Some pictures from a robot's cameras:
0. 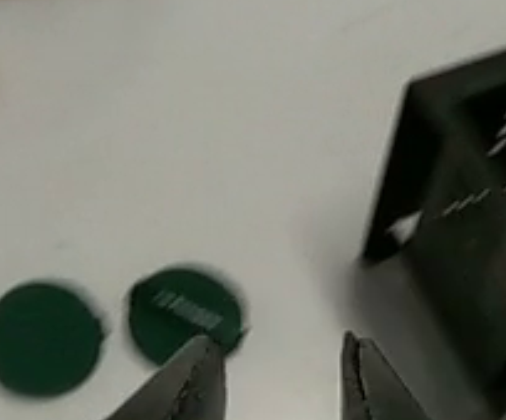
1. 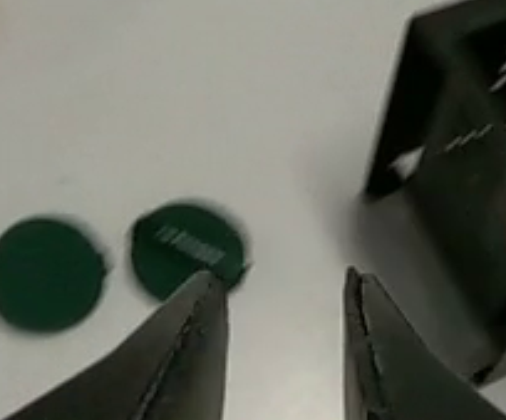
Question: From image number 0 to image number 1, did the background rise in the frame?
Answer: Yes.

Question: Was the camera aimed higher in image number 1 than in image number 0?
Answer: No.

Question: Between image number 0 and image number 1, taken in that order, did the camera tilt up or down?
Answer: Down.

